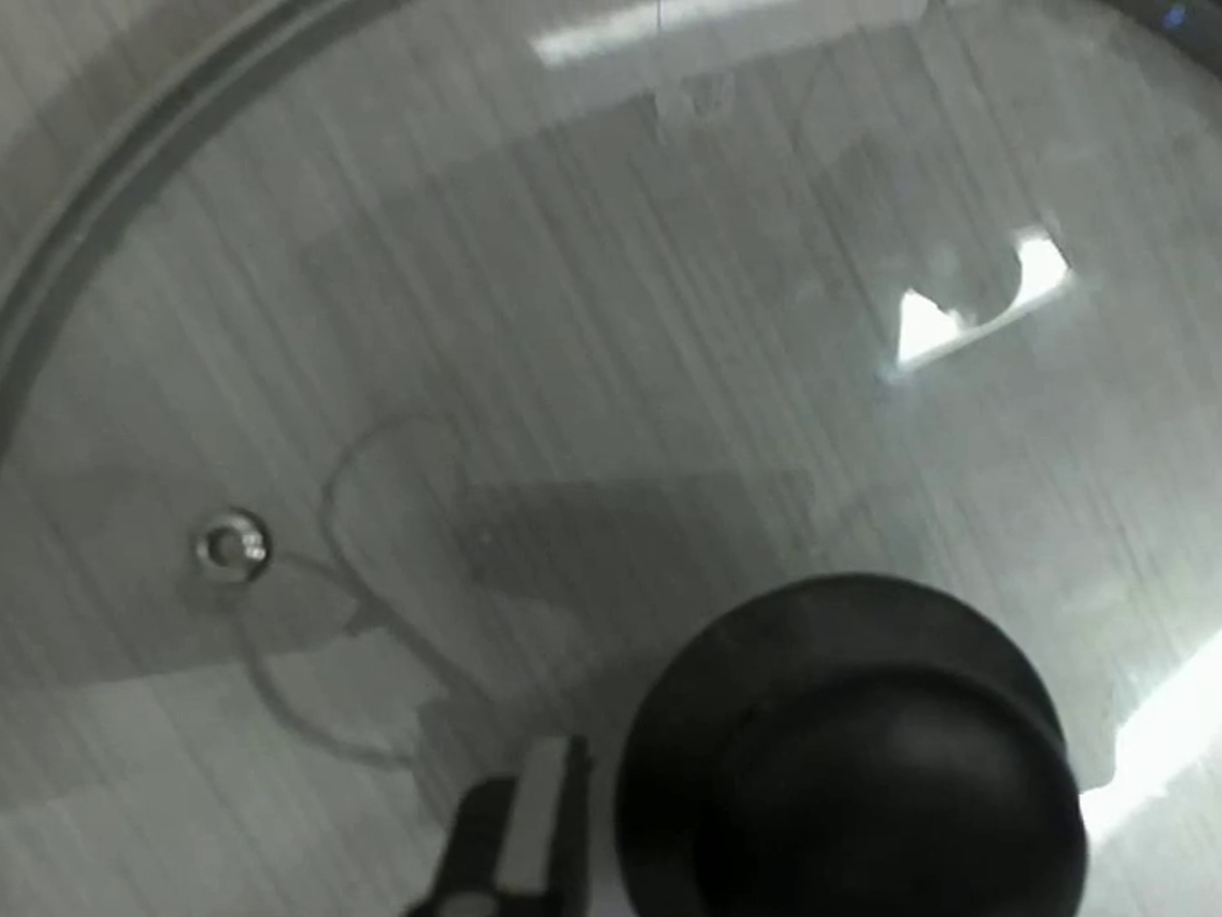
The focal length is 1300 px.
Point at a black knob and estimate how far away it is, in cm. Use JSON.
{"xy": [848, 804], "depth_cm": 13.8}
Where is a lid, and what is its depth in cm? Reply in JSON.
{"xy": [579, 315], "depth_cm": 18.6}
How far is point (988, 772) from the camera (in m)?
0.139
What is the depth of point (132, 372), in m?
0.179
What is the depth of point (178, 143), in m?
0.175
